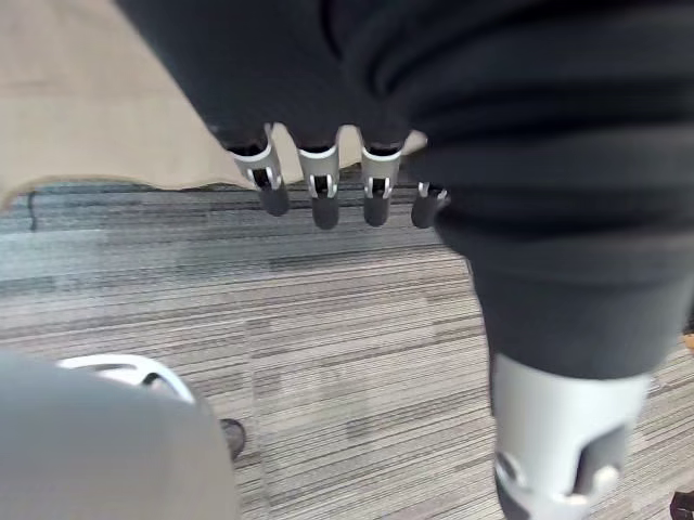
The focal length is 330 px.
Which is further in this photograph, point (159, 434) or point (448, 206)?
point (159, 434)

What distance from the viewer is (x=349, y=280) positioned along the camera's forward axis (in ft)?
1.805

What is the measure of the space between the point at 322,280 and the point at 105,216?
1.035 ft

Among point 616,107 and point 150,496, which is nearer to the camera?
point 616,107

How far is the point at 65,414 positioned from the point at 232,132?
101 mm

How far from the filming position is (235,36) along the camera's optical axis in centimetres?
6.1

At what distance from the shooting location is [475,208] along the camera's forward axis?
0.060 meters

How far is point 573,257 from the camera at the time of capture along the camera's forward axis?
0.157 feet

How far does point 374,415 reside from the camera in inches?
19.97

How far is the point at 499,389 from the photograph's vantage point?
6.8cm

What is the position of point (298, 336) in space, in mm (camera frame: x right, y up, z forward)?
(-87, -99, 499)

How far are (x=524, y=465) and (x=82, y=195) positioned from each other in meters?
0.585

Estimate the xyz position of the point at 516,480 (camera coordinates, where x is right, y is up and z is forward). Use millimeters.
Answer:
(32, -41, 66)

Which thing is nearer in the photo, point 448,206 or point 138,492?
point 448,206

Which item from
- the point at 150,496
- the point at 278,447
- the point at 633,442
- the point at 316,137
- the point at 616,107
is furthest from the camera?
the point at 633,442

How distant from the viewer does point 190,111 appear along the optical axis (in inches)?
10.40

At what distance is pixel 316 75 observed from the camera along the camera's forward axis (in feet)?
0.228

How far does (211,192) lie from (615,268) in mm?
547

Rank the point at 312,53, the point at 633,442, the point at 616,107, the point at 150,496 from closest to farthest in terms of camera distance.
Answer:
the point at 616,107
the point at 312,53
the point at 150,496
the point at 633,442

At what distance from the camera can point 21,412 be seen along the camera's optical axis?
0.094 m

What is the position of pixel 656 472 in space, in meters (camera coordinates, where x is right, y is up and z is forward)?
(0.613, -0.412, 0.670)

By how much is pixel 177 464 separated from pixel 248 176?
0.389 ft
